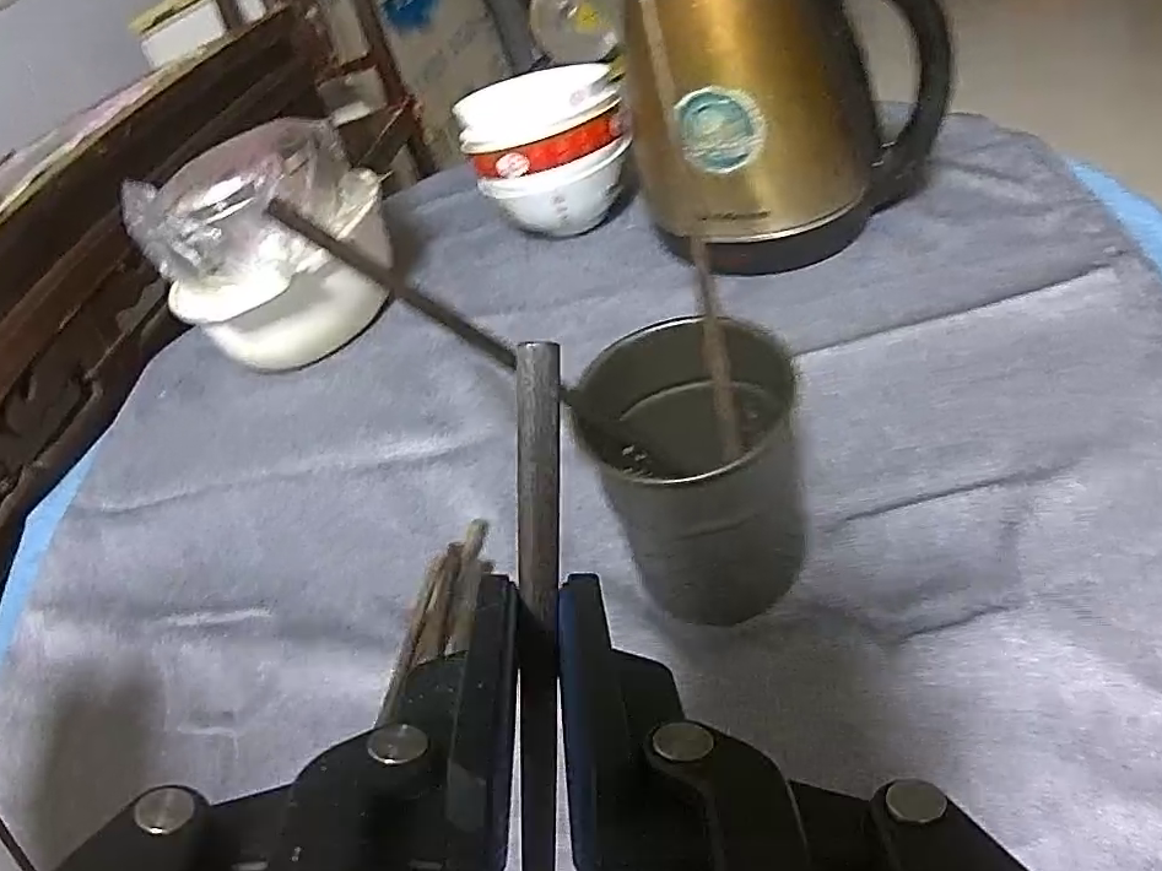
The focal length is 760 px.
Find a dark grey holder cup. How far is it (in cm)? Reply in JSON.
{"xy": [701, 514], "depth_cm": 24.5}
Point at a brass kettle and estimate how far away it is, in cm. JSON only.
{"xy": [731, 109], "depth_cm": 38.6}
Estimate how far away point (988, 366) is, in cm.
33.7
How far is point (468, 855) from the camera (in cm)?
6.6
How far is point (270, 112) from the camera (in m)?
0.852
